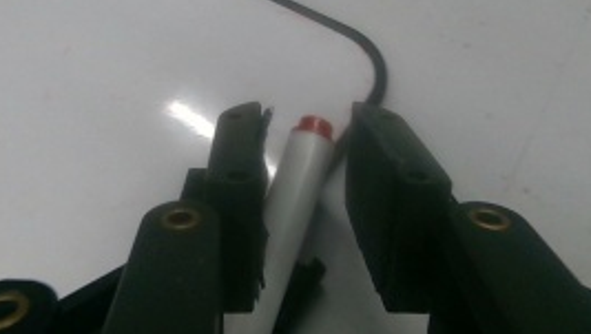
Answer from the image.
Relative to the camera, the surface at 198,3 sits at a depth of 14.7 cm.
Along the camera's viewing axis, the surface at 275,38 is 14.1 cm out.
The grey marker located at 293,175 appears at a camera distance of 9.4 cm.
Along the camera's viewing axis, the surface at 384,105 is 13.5 cm out.
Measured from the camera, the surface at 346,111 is 12.9 cm away.
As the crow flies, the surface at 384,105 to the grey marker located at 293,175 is 5.1 cm.
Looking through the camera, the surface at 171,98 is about 12.9 cm away.
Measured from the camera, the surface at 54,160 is 11.9 cm away.
